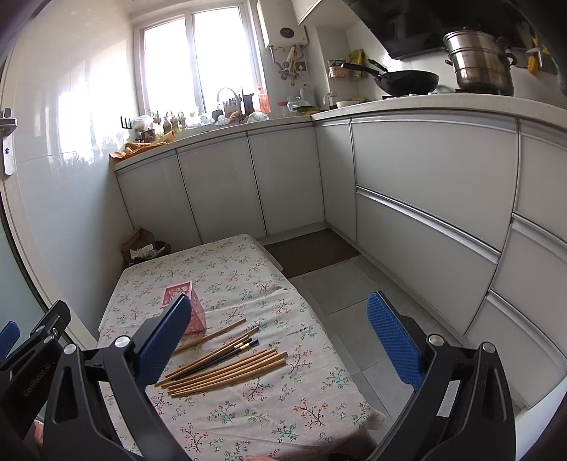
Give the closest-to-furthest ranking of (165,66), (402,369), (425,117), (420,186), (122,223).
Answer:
1. (402,369)
2. (425,117)
3. (420,186)
4. (122,223)
5. (165,66)

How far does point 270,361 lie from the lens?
0.358 metres

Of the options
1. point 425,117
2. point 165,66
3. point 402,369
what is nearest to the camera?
point 402,369

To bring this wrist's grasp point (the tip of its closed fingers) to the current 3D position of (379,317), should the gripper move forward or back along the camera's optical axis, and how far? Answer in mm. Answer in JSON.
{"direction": "back", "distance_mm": 33}

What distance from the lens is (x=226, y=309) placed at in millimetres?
512

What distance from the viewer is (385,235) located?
0.834m

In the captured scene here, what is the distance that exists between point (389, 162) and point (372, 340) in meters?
0.637

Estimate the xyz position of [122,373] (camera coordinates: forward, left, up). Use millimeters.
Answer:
(47, 52, -45)

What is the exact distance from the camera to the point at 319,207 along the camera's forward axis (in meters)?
1.370

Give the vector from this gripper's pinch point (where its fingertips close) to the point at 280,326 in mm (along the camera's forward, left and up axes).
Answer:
(307, 0, -157)

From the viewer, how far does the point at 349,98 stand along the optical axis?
1300 mm

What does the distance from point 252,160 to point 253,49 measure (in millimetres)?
1169

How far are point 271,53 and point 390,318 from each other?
1.892 m

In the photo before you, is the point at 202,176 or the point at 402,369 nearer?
the point at 402,369

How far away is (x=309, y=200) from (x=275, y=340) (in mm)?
1039

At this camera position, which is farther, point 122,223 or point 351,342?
point 122,223

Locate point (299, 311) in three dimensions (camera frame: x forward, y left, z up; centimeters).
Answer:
(46.7, -4.4, -16.9)

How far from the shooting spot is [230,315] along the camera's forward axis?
49.0 cm

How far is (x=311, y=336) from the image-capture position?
39.7cm

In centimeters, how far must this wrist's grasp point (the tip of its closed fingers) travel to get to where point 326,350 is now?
30.2

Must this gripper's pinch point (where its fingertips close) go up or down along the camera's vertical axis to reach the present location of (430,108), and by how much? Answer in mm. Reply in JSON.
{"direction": "up", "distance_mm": 385}

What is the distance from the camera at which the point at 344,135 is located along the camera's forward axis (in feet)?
2.937

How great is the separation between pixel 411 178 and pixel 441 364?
0.701 m

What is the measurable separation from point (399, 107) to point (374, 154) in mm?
251

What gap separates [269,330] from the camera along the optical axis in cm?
43.3

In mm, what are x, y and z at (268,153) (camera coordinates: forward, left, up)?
(1153, 60, 453)

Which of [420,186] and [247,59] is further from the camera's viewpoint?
[247,59]
